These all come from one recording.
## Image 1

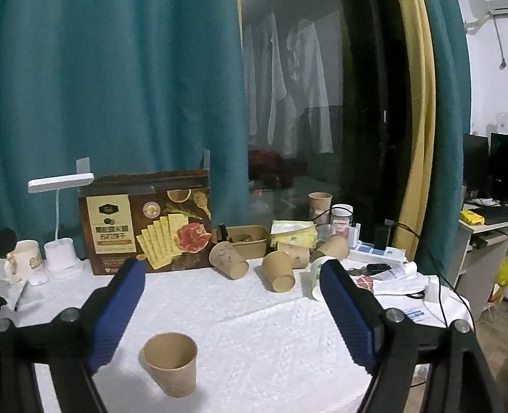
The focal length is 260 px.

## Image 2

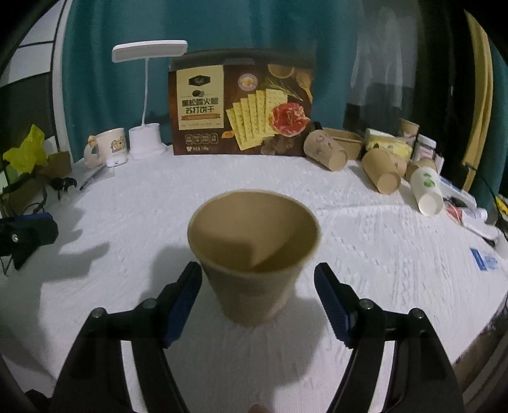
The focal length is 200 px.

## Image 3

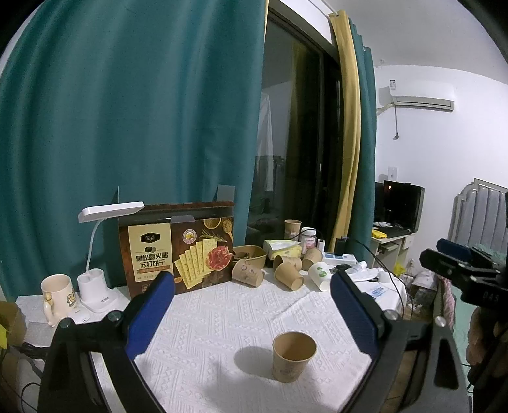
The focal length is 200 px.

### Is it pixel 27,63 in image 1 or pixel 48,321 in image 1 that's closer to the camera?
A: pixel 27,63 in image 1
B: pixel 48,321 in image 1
B

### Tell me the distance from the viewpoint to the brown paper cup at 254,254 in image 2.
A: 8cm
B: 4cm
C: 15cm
C

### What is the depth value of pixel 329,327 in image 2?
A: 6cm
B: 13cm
B

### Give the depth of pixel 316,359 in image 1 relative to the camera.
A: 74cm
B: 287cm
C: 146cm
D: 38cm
D

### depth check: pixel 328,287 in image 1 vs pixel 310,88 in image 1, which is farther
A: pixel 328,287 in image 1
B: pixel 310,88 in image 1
B

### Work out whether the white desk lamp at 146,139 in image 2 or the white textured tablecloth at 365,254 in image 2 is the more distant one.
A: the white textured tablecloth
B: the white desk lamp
B

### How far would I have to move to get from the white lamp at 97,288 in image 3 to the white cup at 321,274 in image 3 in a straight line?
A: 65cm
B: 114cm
A

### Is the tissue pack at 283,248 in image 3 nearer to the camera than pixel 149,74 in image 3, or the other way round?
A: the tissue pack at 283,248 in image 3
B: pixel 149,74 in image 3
B

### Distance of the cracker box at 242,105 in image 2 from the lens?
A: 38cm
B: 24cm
A

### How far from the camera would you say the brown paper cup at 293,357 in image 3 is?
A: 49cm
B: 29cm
B

